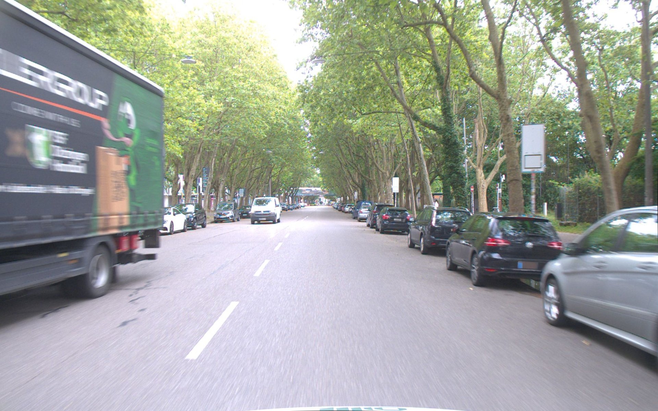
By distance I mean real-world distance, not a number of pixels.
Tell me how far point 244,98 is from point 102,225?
122 feet

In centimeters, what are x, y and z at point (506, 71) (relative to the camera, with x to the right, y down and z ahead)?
(596, -431, 1918)

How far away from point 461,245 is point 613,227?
632 cm

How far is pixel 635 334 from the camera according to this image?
5.69 m

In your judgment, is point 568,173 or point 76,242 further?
point 568,173

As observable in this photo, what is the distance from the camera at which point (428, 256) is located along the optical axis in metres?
16.9

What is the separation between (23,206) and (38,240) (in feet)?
1.84

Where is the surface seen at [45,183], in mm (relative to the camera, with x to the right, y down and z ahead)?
(-3783, -234, 7241)

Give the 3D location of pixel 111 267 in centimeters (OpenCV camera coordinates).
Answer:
(-393, 110, 975)

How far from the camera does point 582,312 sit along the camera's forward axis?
6932mm

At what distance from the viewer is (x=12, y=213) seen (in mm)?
6480

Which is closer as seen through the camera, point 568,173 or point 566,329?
point 566,329

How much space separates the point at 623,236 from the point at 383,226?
23699 mm

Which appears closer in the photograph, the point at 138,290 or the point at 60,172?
the point at 60,172

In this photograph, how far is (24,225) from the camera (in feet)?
22.5

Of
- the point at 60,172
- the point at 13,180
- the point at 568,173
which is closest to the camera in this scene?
the point at 13,180

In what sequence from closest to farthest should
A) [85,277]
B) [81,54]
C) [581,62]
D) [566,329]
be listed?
[566,329] → [81,54] → [85,277] → [581,62]

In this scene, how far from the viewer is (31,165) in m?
6.89

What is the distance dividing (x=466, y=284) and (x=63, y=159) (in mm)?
7587

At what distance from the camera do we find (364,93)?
36.1 meters

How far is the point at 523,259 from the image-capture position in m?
10.5

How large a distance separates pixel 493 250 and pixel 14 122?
8242 mm

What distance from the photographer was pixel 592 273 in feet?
21.6
